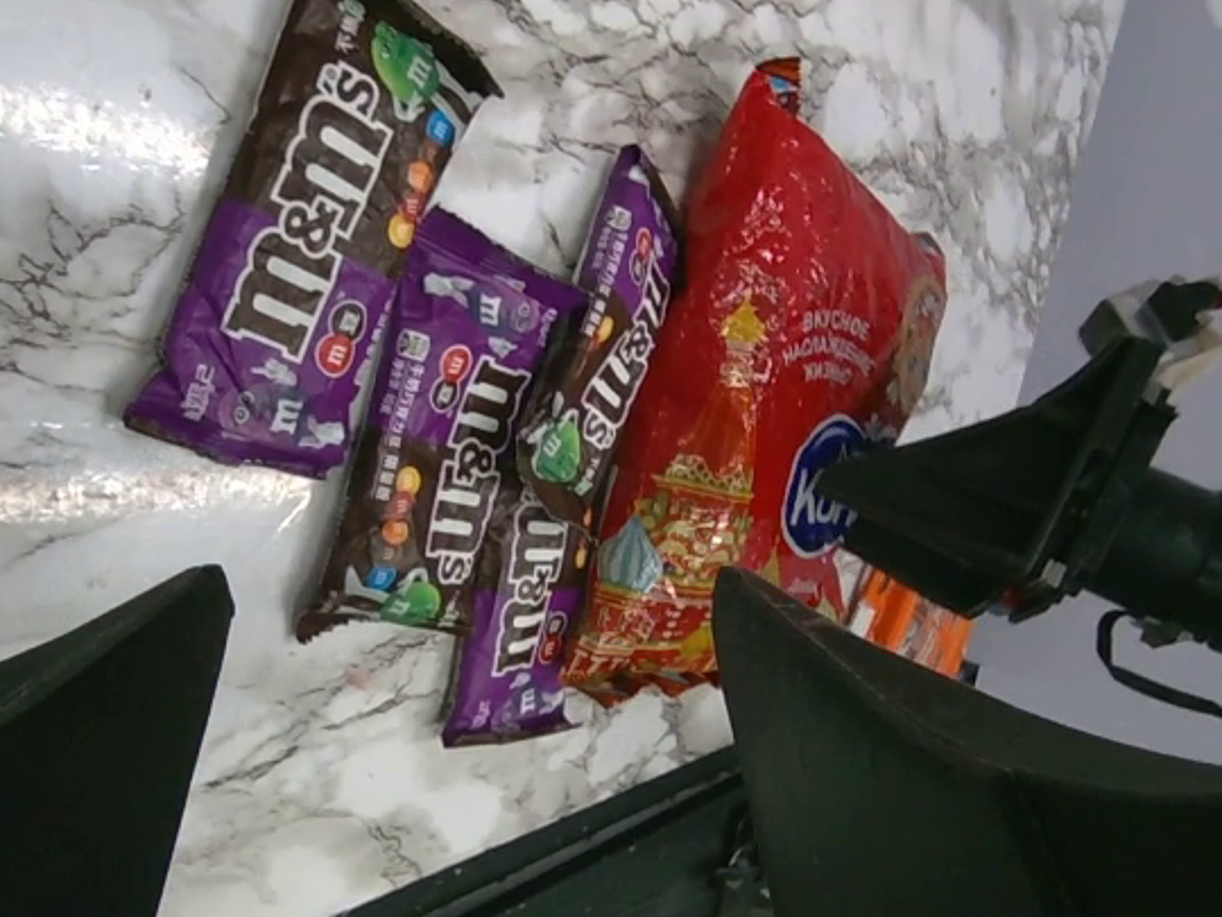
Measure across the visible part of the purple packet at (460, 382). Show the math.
Physical span ~ 11.5 cm
Opposite edges: (380, 616), (505, 252)
Span in the image = sqrt((505 - 380)**2 + (616 - 252)**2) = 385 px
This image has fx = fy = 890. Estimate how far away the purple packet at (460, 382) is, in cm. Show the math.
Depth = focal length * physical span / span in the image = 890 * 11.5 / 385 = 26.6 cm
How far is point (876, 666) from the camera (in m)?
0.097
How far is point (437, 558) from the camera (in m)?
0.276
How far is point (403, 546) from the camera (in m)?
0.265
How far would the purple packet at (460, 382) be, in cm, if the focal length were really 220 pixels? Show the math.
Depth = focal length * physical span / span in the image = 220 * 11.5 / 385 = 6.6 cm
